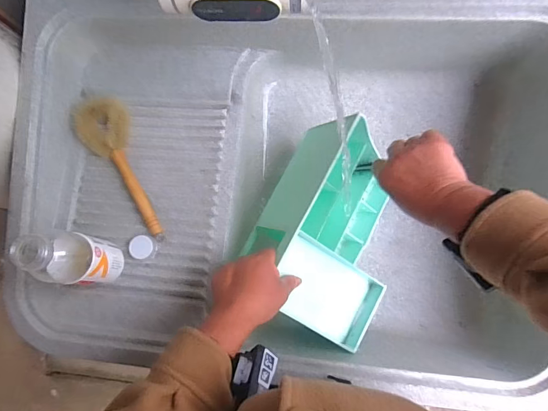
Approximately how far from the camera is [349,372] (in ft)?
1.68

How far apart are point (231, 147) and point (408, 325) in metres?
0.43

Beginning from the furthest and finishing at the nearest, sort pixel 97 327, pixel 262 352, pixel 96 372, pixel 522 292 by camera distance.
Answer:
1. pixel 96 372
2. pixel 97 327
3. pixel 262 352
4. pixel 522 292

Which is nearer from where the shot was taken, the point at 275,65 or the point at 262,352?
the point at 262,352

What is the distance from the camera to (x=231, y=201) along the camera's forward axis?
61.1 centimetres

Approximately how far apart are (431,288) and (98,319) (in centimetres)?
55.3

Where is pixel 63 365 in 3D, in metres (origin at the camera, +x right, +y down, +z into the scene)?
(-0.783, 0.595, 1.382)

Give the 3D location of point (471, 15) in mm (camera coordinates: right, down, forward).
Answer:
(258, -249, 536)

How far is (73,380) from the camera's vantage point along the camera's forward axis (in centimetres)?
139.5

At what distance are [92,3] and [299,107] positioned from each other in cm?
37.0

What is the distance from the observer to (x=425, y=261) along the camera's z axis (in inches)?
27.63

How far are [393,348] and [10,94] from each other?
0.69 metres

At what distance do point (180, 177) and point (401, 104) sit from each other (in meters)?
0.41

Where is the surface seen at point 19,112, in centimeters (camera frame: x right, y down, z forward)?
(-37.9, -13.7, 56.3)

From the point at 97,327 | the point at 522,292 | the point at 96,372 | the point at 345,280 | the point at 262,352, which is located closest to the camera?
the point at 522,292

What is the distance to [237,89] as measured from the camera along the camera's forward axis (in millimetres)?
640

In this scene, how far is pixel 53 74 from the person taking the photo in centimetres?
59.0

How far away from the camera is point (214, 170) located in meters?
0.62

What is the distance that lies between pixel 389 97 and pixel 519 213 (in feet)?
1.34

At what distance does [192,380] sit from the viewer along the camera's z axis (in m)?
0.35

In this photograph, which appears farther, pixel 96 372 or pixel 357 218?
pixel 96 372

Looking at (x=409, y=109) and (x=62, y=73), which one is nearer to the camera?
(x=62, y=73)

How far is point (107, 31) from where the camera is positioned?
61.2 centimetres
